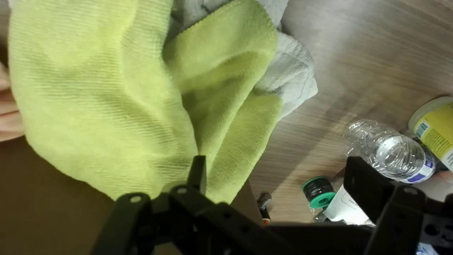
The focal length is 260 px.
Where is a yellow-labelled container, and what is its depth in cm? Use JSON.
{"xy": [430, 124], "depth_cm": 34.4}
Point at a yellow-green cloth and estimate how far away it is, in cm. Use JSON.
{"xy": [134, 103], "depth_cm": 15.5}
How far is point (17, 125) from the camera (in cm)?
19.3
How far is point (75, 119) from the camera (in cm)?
15.4
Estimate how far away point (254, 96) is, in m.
0.22
